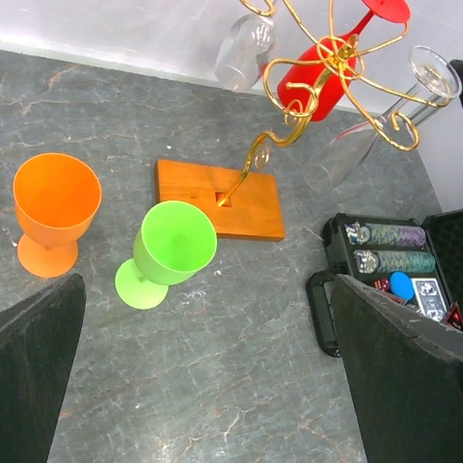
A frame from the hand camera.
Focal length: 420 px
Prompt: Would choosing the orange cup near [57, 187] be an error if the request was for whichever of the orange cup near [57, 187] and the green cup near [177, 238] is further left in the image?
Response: no

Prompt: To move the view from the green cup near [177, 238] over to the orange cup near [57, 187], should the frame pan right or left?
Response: left

